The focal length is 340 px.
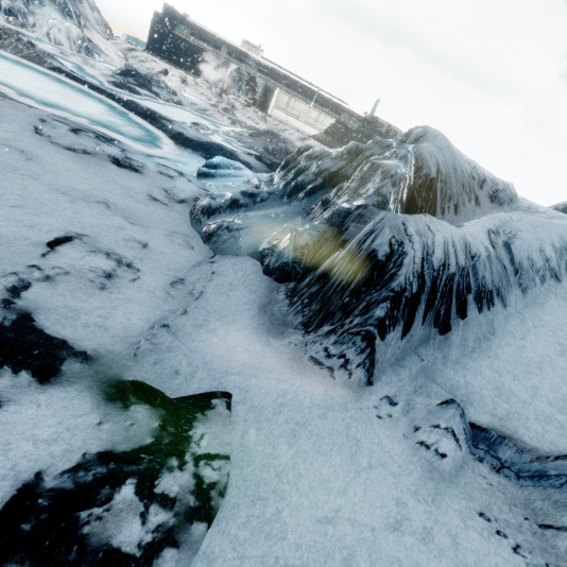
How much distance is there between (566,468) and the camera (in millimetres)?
3508

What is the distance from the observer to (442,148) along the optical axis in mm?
10156

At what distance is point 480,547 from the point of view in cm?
319

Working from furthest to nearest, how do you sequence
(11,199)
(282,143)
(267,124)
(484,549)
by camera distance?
(267,124) > (282,143) > (11,199) > (484,549)

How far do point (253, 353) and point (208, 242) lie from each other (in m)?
4.69

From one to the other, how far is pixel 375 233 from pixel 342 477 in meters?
3.64

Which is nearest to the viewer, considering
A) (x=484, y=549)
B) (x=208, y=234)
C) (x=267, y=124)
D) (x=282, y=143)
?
(x=484, y=549)

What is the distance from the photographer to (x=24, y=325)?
469 cm

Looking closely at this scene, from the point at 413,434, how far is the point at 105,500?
11.6ft

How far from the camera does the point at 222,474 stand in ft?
12.0

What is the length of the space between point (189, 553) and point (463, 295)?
5296mm

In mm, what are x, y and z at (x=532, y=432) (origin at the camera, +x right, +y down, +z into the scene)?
(3255, 1949, 4220)

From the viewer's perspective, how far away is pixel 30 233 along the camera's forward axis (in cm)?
659

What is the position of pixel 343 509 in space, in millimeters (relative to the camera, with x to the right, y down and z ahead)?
(645, 2416, 3505)

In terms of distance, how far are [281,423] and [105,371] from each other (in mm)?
2466

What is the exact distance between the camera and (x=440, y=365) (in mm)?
5187

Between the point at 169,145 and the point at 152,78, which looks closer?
the point at 169,145

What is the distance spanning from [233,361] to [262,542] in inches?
97.2

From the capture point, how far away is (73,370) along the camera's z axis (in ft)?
14.5

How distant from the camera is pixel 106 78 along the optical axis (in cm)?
2255

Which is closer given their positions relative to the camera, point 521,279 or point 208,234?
point 521,279

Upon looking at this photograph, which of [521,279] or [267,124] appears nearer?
[521,279]

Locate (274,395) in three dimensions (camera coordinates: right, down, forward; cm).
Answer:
(-12, 155, 464)
